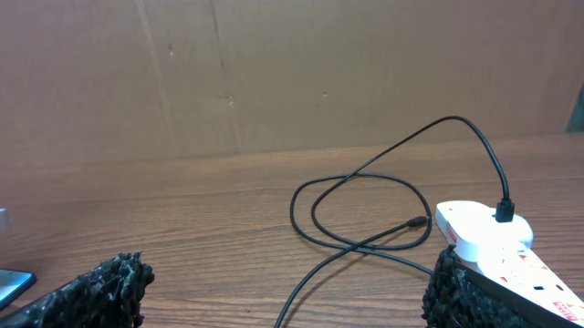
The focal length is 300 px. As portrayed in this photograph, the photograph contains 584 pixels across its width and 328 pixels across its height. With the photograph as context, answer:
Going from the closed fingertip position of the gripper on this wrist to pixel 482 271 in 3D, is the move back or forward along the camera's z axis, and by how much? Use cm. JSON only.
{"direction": "forward", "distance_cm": 18.4}

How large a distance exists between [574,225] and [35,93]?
957mm

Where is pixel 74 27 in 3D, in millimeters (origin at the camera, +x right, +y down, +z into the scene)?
(-418, -263, 569)

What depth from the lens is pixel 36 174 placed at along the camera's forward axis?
2.195ft

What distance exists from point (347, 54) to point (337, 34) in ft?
0.133

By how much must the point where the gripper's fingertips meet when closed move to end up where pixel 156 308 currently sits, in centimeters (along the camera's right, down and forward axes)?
(-13.9, 11.8, 21.2)

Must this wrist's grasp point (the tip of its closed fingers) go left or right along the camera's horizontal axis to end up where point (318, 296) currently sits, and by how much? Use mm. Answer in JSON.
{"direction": "right", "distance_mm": 30}

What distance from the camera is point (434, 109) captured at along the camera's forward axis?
0.587m

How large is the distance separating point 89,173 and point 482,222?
720 millimetres

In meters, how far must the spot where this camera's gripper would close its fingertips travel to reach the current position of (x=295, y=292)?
0.227

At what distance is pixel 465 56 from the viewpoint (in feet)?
1.777

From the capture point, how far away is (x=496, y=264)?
0.279m

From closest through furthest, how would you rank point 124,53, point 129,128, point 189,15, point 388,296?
point 388,296, point 189,15, point 124,53, point 129,128

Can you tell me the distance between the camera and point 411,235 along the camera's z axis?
0.364m

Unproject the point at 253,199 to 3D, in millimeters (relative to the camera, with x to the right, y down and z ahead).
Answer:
(-58, 60, 477)

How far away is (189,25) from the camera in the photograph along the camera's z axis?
55.3 cm

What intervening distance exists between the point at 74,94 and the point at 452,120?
790 mm

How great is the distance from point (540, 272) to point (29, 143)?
3.092 ft

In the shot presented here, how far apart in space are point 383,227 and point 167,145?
0.498m

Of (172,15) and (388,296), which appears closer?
(388,296)

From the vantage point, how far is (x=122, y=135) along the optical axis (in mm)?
657

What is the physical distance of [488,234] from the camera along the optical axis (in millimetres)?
278

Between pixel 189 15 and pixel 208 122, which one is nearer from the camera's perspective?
pixel 189 15

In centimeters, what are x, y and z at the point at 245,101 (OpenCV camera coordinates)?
(-9.1, -12.5, 60.7)

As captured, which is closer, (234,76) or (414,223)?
(414,223)

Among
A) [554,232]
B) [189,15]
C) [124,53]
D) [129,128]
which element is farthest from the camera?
[129,128]

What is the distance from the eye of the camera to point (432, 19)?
0.521 m
